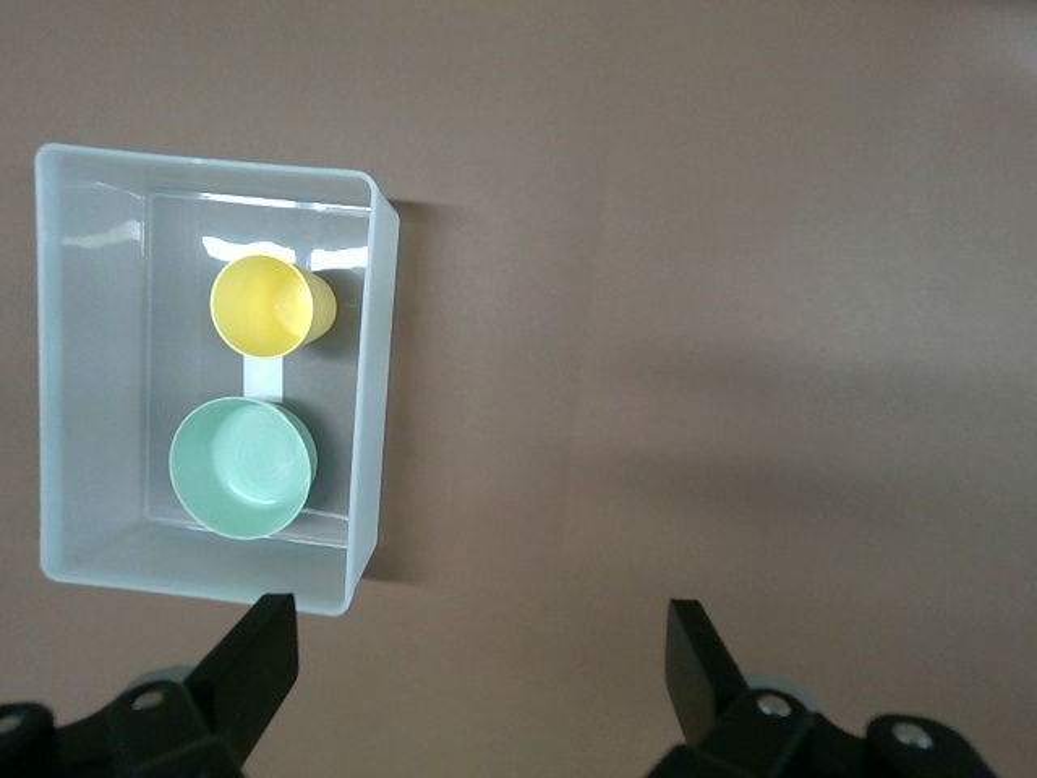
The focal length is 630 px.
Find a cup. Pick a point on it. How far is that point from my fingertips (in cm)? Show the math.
Where the fingertips would meet: at (484, 633), depth ≈ 16.4 cm
Cup: at (243, 454), depth ≈ 56.2 cm
Ahead = object depth - fingertip depth = 56.2 - 16.4 = 39.8 cm
Right of the fingertips ≈ -24.1 cm
Down from the fingertips ≈ -1.0 cm
Straight-line distance = √(ahead² + right² + down²) = √(39.8² + (-24.1)² + (-1.0)²) = 46.5 cm
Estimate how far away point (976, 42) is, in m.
0.49
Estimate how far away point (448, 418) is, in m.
0.55
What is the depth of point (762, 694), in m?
0.11
